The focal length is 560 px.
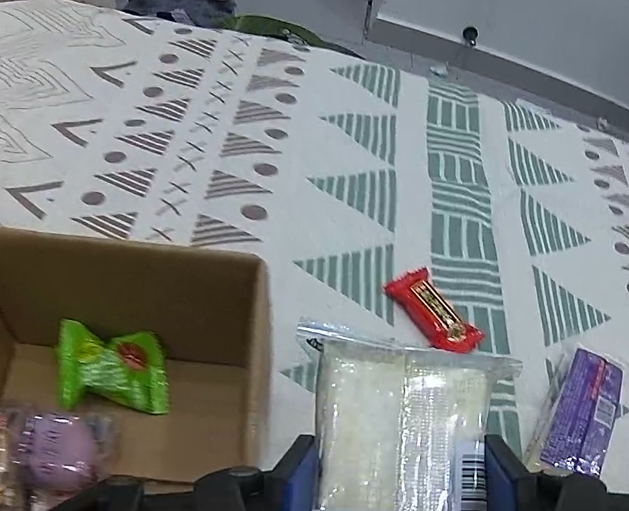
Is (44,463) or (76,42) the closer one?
(44,463)

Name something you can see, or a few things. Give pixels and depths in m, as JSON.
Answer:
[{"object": "purple-wrapped sweet", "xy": [49, 442], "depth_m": 0.228}, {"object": "purple packet", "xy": [581, 409], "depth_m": 0.314}, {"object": "patterned cloth", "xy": [227, 130], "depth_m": 0.446}, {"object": "open cardboard box", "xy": [259, 354], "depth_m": 0.208}, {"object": "red bar", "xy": [433, 309], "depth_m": 0.359}, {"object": "green packet", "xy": [113, 366], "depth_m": 0.263}]

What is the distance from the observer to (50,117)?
16.94 inches

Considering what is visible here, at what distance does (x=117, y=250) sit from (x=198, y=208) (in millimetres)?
158

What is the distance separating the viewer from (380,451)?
131 mm

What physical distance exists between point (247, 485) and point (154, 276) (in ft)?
0.529

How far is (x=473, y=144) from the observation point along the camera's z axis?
50.4 centimetres

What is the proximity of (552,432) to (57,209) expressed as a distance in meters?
0.367

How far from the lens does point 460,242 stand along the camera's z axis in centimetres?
42.1

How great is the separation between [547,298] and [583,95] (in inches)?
53.48

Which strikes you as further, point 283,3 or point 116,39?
point 283,3

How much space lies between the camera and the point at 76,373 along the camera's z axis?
0.258 metres

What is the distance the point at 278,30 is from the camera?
4.614 feet

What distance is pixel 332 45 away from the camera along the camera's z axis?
1.415 metres

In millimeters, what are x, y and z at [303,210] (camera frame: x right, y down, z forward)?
(-8, -33, 405)

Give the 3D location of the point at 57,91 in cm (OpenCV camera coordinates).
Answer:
(-23.6, -15.1, 45.0)

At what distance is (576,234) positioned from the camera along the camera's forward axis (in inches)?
17.79

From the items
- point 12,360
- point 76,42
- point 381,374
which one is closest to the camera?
point 381,374
